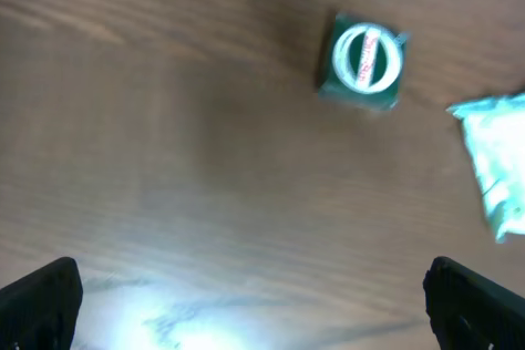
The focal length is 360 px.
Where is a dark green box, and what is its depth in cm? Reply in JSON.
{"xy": [363, 57], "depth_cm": 29.0}
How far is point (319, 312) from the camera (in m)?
0.28
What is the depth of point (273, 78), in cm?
30.8
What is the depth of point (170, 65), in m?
0.30
